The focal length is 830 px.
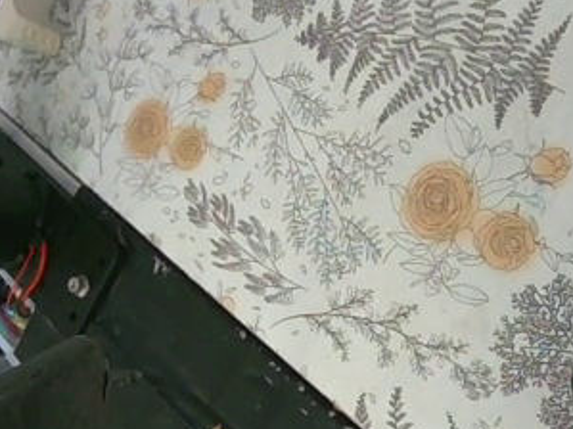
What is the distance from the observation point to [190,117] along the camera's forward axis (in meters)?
0.514

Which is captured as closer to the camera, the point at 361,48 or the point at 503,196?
the point at 503,196

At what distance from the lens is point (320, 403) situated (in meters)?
0.419

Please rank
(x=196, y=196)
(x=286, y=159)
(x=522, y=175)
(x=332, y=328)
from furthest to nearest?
(x=196, y=196) > (x=286, y=159) > (x=332, y=328) > (x=522, y=175)

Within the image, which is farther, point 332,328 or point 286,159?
point 286,159

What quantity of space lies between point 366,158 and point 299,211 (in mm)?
48

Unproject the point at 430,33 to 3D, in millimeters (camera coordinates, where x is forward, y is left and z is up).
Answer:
(422, -74, 92)

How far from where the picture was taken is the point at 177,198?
508mm

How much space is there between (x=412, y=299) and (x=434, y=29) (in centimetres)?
13.8

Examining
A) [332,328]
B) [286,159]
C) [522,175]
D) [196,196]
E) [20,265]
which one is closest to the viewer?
[522,175]

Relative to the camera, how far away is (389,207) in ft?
1.367

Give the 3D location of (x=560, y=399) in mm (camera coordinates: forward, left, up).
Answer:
(347, -118, -80)

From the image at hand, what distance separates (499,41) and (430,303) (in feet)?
0.430

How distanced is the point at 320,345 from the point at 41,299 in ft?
0.719

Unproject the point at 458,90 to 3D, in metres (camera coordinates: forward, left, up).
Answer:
(0.406, -0.085, 0.061)

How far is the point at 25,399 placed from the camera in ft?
0.374

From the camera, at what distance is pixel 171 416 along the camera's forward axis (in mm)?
472

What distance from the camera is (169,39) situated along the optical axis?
53.8 centimetres

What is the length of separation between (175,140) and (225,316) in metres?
0.119

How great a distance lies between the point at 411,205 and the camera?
0.410 metres

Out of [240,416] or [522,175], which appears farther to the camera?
[240,416]

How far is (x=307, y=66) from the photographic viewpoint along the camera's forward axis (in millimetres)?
467

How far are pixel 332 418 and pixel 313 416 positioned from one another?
1.2cm
